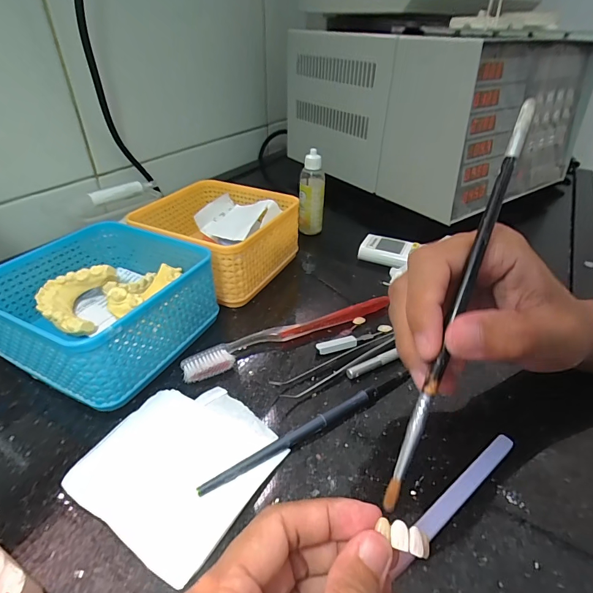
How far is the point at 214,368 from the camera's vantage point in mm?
270

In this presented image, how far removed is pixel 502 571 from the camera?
6.99 inches

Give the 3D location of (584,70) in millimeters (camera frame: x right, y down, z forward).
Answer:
(426, -334, 548)

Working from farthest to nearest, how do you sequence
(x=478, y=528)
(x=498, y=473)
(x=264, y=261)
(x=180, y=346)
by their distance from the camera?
(x=264, y=261) → (x=180, y=346) → (x=498, y=473) → (x=478, y=528)

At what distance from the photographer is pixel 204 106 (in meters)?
0.97

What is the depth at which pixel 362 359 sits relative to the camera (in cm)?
28.3

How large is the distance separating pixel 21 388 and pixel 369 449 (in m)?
0.24

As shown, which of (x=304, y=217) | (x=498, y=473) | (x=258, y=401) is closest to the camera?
(x=498, y=473)

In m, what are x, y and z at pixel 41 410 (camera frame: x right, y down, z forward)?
(-0.169, 0.076, 0.246)

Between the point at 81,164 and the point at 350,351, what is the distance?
1.606 ft

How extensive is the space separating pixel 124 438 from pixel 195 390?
0.178 feet

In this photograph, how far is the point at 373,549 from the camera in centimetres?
14.2

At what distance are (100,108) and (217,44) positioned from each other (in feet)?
1.61

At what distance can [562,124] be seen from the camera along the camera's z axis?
56.4 centimetres

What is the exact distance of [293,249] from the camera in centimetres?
40.8

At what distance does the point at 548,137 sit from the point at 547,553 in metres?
0.58

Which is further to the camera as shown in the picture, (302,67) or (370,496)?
(302,67)

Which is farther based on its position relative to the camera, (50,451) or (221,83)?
(221,83)

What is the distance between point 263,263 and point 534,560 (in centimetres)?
27.5

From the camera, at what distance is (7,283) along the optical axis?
0.28m

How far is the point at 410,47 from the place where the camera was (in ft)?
1.46

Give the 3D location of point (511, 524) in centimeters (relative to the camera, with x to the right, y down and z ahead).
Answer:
(11.3, 12.0, 19.5)

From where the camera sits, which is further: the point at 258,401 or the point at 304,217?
the point at 304,217
